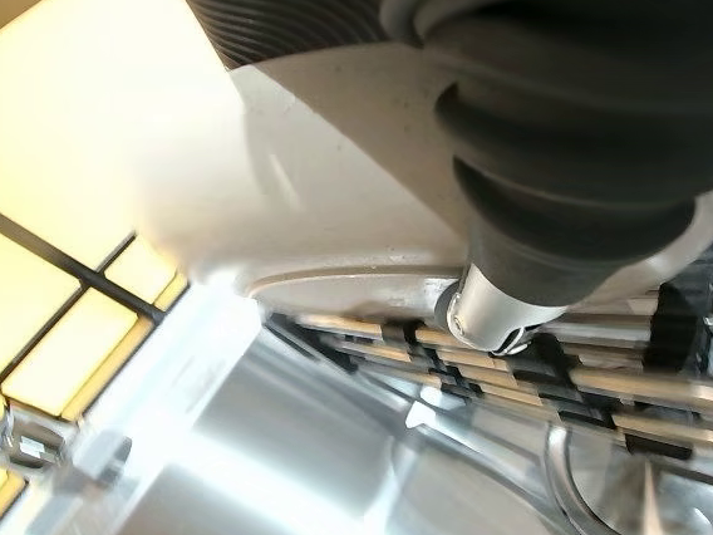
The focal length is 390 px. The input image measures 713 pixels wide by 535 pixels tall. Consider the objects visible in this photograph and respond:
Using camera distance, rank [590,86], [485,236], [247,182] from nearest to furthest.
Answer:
[590,86] → [485,236] → [247,182]

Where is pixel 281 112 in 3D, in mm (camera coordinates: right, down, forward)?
(-19, -39, 100)

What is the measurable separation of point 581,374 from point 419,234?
3.58 inches

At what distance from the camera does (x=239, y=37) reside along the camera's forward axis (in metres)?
0.081

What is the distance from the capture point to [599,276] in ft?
0.264

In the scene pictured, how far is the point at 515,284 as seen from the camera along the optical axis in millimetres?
97

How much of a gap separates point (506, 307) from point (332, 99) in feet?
0.237

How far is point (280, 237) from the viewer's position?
13.7cm

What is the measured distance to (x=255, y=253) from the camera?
14.4 cm

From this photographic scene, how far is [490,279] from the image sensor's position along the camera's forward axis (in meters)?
0.104

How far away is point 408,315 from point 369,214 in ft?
0.189

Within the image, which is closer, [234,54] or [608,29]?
[608,29]

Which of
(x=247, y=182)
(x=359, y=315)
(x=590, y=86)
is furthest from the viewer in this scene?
(x=359, y=315)

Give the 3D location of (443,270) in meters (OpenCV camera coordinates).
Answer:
(0.028, 0.001, 0.124)

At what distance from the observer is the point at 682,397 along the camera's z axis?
0.402 feet

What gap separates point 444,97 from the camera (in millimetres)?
66

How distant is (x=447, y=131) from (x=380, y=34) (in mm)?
24

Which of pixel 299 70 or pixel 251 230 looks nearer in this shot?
pixel 299 70

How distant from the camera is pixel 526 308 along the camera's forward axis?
10.8cm

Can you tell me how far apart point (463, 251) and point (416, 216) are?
0.056 feet

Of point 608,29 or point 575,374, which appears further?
point 575,374

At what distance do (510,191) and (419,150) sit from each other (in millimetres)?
36

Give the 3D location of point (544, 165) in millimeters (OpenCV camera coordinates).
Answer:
(26, -14, 53)
